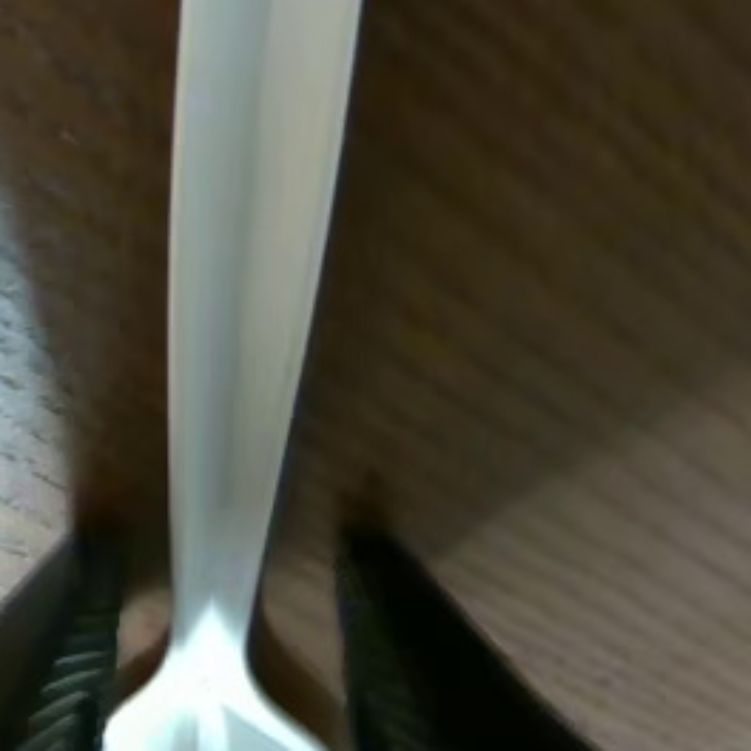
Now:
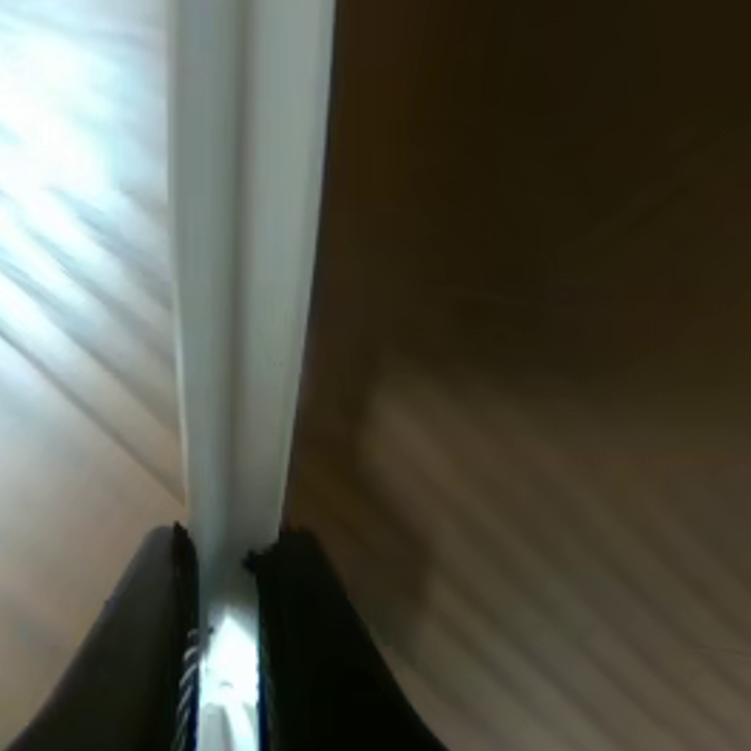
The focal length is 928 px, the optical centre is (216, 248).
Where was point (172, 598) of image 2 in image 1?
on the gripper
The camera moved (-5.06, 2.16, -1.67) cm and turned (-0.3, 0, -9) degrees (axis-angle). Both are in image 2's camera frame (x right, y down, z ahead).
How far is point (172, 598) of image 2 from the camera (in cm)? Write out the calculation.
In image 1: it moves with the camera, so can't triangulate
Depth by eye: about 7.5 cm
